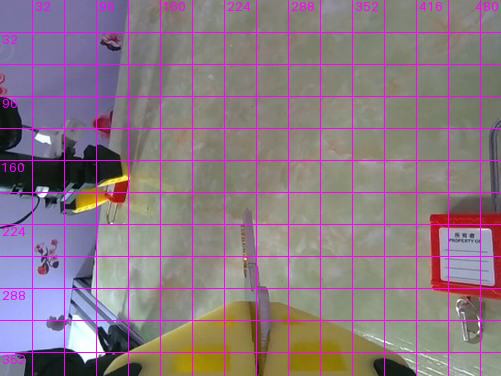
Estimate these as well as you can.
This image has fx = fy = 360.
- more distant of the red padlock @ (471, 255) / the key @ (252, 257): red padlock
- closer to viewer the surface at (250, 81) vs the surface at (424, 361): surface at (424, 361)
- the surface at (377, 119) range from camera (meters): 0.27
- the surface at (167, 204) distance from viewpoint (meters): 0.49
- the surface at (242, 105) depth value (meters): 0.39
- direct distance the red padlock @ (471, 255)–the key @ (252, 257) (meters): 0.16
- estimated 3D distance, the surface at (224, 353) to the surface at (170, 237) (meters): 0.42
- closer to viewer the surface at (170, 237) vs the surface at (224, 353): surface at (224, 353)
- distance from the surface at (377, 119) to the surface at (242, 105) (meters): 0.16
